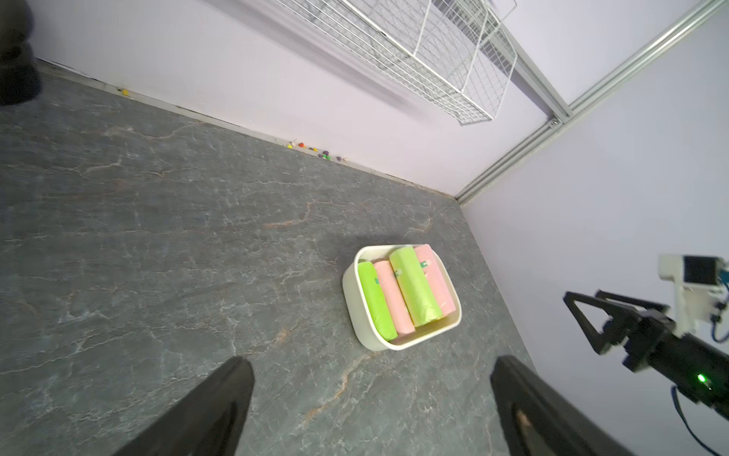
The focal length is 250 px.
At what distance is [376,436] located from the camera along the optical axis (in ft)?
1.20

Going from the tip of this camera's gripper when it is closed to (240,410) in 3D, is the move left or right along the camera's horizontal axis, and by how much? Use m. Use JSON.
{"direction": "left", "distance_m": 0.046}

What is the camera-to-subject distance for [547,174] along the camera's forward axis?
0.78 meters

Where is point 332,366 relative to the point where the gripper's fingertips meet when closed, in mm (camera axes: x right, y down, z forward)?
(-51, 144, 282)

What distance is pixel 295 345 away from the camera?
0.36m

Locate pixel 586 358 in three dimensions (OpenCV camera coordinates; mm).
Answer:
(554, 317, 646)

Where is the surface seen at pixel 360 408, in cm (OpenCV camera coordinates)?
(-1.0, 24.8, 37.0)

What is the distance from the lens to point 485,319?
66.8cm

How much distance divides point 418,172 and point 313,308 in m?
0.56

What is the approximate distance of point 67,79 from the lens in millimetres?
360

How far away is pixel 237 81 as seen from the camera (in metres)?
0.46

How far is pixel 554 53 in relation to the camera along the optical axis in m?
0.58

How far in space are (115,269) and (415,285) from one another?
16.08 inches

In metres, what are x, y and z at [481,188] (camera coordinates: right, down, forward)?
(0.409, -0.123, 0.919)

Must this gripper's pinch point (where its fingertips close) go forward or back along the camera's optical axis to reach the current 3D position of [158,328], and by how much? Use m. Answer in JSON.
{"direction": "forward", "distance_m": 0.191}

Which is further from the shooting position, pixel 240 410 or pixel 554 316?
pixel 554 316

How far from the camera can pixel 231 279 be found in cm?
35.6

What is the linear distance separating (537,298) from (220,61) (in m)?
0.92

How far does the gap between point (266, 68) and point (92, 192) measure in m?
0.31

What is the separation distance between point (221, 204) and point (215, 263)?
0.310 ft

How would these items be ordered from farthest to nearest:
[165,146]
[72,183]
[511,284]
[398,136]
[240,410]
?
1. [511,284]
2. [398,136]
3. [165,146]
4. [72,183]
5. [240,410]

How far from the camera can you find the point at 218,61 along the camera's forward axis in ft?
1.40

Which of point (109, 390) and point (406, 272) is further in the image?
point (406, 272)

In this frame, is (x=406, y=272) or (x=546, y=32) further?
(x=546, y=32)

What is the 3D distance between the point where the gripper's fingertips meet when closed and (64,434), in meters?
0.31

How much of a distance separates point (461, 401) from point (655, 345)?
30.5 cm

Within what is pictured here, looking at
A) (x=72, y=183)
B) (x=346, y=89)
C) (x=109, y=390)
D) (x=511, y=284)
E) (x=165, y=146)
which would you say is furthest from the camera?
(x=511, y=284)
